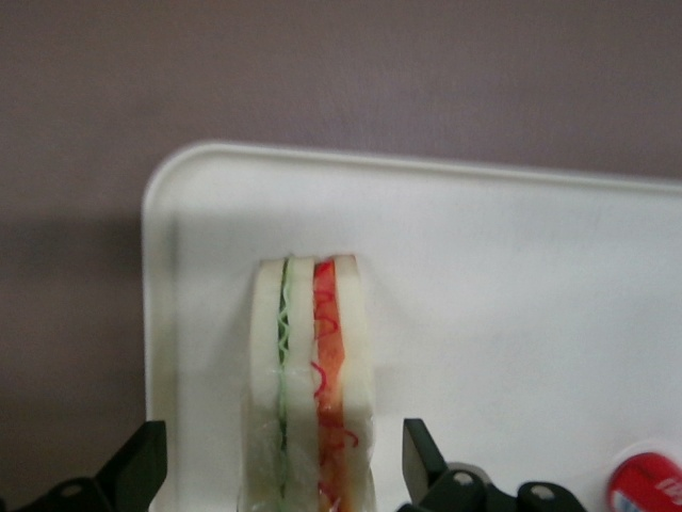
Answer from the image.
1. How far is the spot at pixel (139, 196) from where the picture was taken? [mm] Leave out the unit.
194
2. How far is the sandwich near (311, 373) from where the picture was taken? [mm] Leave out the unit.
156
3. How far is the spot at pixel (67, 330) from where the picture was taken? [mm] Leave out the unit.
200
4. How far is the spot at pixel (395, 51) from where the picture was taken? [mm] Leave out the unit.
198
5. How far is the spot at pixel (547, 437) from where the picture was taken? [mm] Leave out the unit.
243
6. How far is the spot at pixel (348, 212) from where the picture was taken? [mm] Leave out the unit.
206
